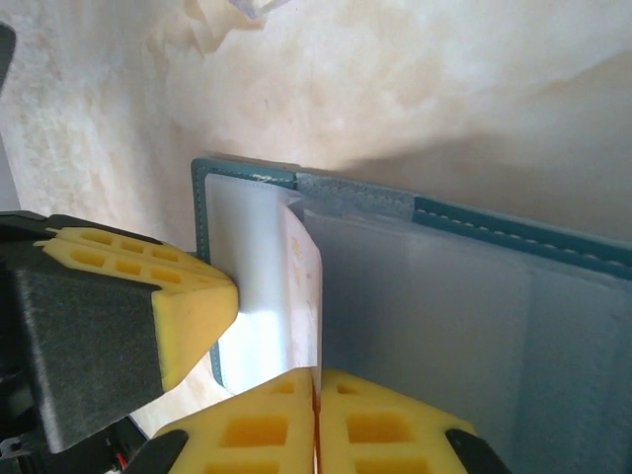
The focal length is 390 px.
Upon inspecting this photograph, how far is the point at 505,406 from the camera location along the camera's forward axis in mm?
83

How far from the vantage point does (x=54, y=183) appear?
0.34 m

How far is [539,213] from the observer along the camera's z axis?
0.07 m

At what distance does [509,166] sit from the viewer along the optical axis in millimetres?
74

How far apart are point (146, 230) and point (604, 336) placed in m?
0.21

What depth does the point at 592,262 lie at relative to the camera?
0.218ft

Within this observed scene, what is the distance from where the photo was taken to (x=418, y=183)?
0.09m

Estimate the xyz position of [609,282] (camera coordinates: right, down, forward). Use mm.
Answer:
(50, 7, 65)

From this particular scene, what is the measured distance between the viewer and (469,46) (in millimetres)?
74

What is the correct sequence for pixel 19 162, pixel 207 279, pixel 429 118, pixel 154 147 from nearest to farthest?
pixel 429 118 → pixel 207 279 → pixel 154 147 → pixel 19 162

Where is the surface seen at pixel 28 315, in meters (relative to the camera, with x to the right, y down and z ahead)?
(-0.073, 0.019, 0.098)

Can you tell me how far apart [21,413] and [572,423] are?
145mm

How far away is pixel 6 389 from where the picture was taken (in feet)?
0.36

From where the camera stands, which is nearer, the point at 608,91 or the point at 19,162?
the point at 608,91

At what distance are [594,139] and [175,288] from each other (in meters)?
0.11

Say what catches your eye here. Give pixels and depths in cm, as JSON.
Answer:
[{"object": "card", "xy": [304, 286], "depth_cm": 10.8}, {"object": "holder", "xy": [513, 232], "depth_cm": 7.5}, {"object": "table", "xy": [444, 79], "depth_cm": 7.9}]

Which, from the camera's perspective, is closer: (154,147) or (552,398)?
(552,398)
